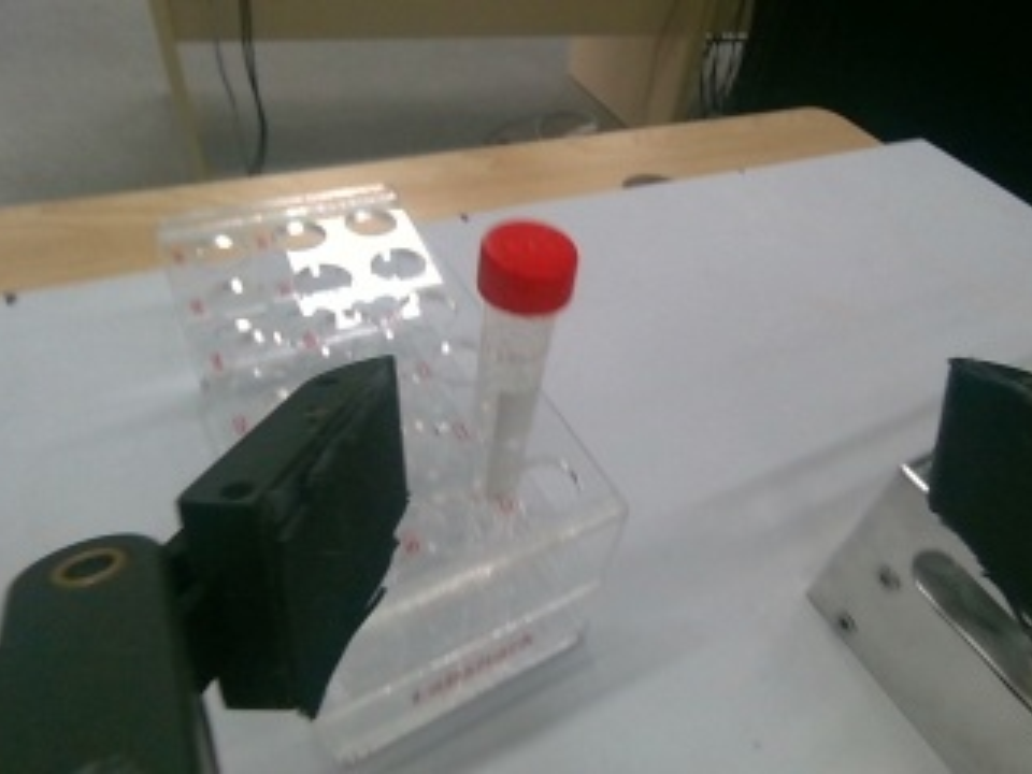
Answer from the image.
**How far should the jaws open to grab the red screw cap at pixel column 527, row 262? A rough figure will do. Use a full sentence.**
Width-wise, the red screw cap at pixel column 527, row 262 comes in at 20 mm.

